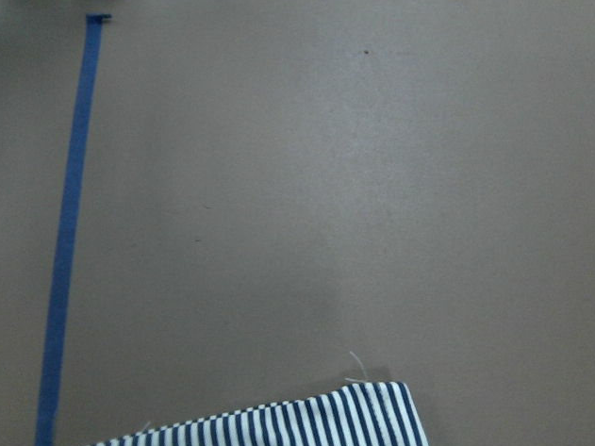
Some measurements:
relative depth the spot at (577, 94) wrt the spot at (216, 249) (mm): 57
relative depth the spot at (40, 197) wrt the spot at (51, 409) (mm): 34
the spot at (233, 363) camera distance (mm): 239
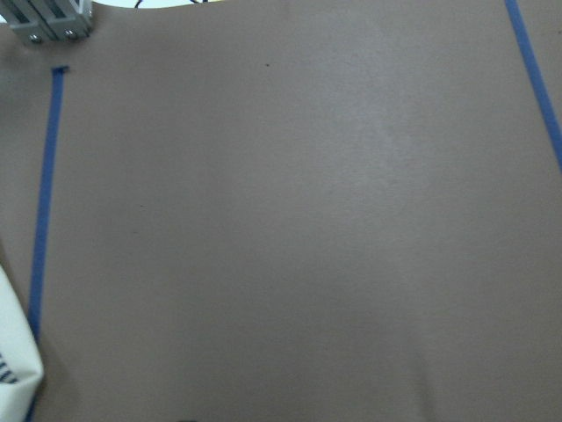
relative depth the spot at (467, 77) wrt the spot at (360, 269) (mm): 44
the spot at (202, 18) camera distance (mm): 371
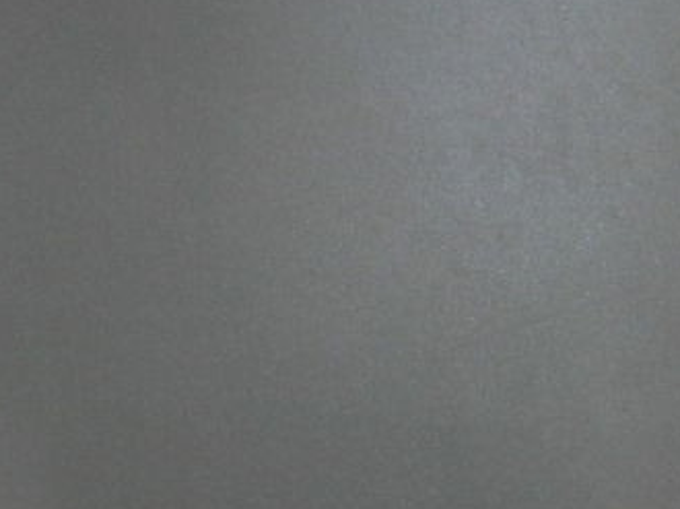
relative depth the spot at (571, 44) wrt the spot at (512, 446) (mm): 50
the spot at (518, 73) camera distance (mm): 336
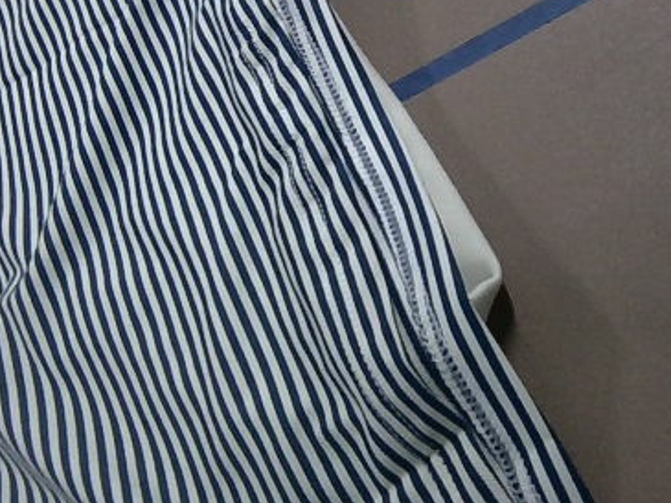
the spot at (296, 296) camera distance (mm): 298
